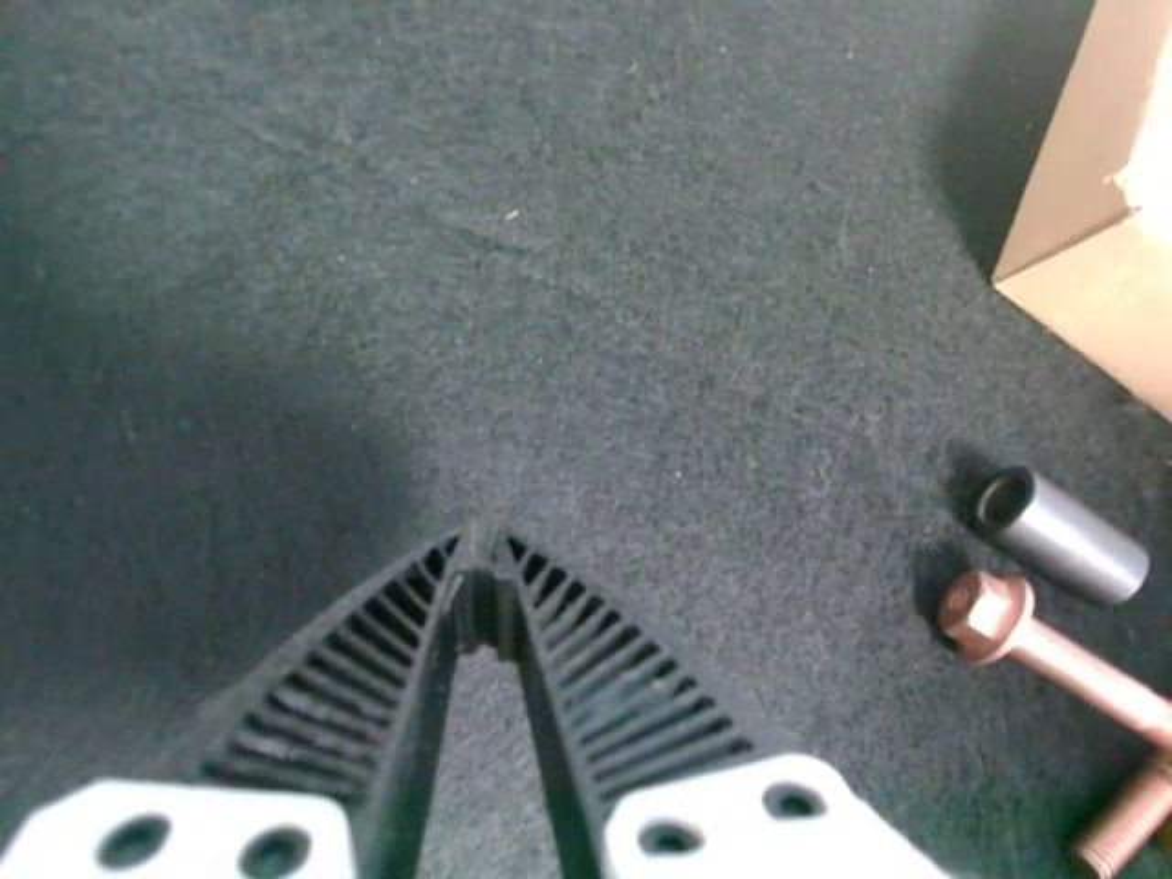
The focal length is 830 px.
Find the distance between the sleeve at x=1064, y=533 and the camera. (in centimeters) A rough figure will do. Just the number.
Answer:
17
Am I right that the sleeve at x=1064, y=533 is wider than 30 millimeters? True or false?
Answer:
False
